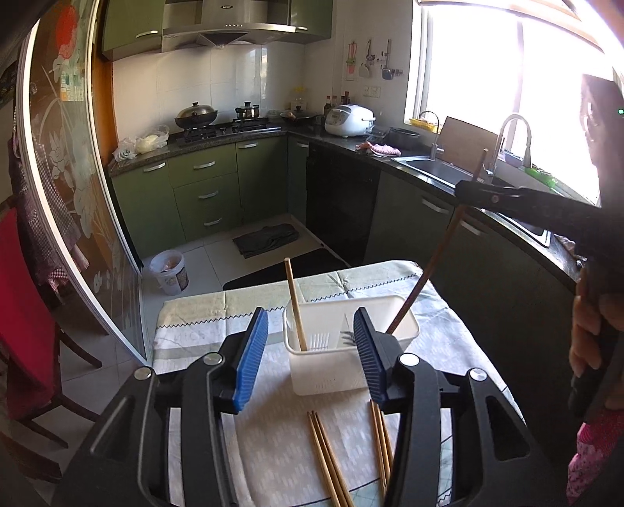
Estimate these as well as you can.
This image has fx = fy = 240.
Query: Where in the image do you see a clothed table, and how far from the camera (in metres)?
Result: (203,312), 0.43m
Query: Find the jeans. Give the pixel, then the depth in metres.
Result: I don't see the jeans anywhere in the frame.
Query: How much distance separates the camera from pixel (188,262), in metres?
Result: ~1.60m.
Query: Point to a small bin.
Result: (170,271)
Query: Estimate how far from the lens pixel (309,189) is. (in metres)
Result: ~1.61m.
